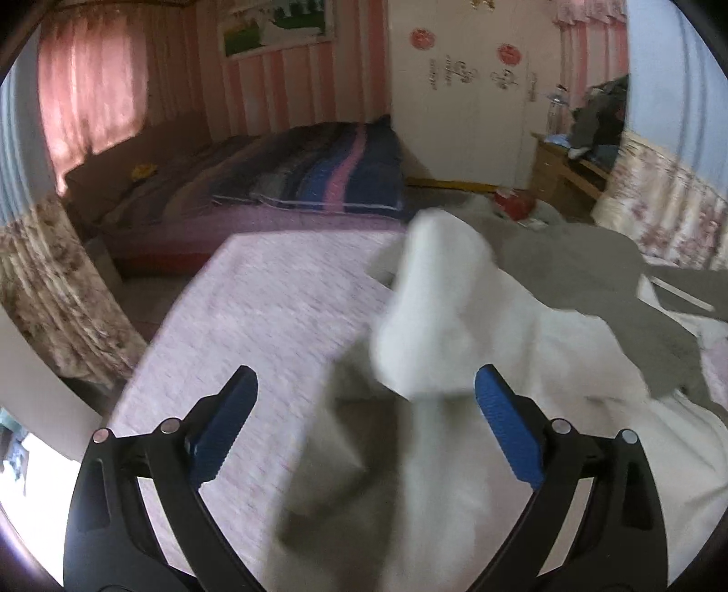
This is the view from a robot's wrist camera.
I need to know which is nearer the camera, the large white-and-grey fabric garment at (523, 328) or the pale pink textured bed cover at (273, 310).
The large white-and-grey fabric garment is closer.
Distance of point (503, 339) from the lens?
20.9 cm, roughly.
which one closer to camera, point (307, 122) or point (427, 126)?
That would be point (427, 126).
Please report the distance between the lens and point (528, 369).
I'd estimate 22.0 cm.
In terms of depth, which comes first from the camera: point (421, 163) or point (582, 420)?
It's point (582, 420).
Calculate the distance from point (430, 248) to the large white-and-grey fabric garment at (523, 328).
approx 13.6 cm
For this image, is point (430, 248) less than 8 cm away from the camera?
No
